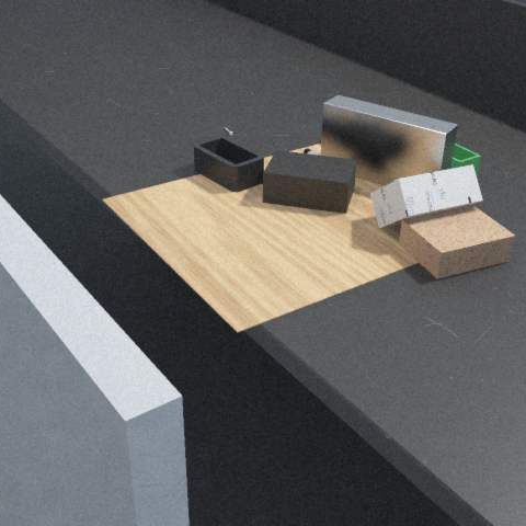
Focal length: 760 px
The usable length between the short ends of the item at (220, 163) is 83 millimetres.
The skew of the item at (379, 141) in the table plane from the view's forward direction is 56 deg.
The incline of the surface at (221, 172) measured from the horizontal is 90 deg.
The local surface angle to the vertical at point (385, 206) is 0 deg.
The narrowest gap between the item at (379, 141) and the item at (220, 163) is 96 millimetres.
